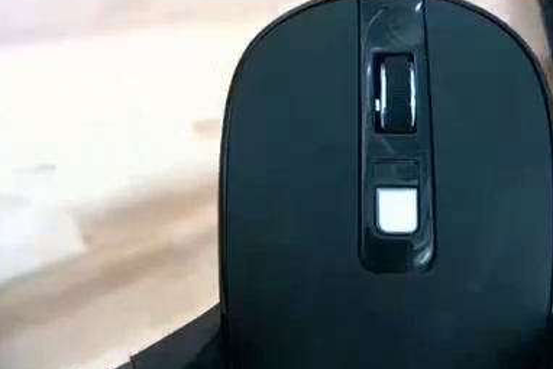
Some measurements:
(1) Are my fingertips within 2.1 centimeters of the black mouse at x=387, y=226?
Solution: no
